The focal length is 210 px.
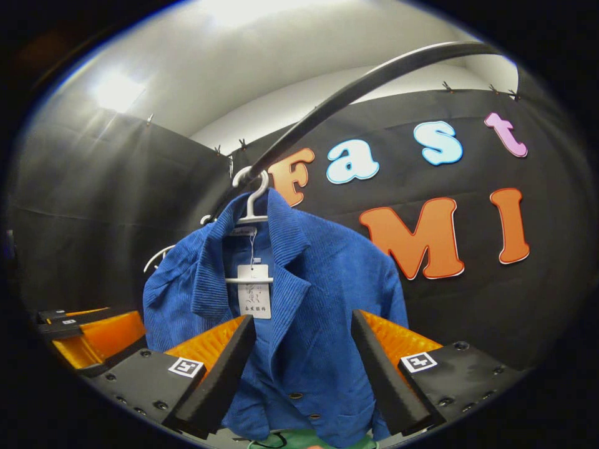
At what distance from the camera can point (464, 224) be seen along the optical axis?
0.56 metres

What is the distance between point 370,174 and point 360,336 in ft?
2.62

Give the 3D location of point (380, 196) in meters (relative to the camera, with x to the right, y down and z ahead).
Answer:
(0.327, -0.132, 0.757)

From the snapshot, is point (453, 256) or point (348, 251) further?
point (453, 256)

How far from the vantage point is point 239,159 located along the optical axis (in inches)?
50.18

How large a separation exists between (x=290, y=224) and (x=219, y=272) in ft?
0.44

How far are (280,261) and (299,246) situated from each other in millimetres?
32

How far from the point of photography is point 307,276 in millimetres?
249

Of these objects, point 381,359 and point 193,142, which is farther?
point 193,142

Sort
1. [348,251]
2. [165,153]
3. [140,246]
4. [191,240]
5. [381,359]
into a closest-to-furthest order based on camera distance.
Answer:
1. [381,359]
2. [348,251]
3. [191,240]
4. [140,246]
5. [165,153]

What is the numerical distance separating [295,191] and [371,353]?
94.7 centimetres

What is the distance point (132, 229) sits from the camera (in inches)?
28.68

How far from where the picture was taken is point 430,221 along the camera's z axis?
634mm

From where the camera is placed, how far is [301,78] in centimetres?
144.9

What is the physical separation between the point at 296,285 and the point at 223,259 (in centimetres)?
15.3

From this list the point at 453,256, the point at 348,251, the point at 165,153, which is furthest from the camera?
the point at 165,153

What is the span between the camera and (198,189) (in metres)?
1.06

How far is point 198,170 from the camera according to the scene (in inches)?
42.41

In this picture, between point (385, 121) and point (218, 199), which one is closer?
point (385, 121)

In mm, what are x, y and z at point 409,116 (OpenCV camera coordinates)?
(532, -603, 734)

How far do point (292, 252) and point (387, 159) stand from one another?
74.2cm

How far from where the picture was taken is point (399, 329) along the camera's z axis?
0.340 ft

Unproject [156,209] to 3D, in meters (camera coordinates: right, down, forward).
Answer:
(-0.731, -0.094, 0.837)
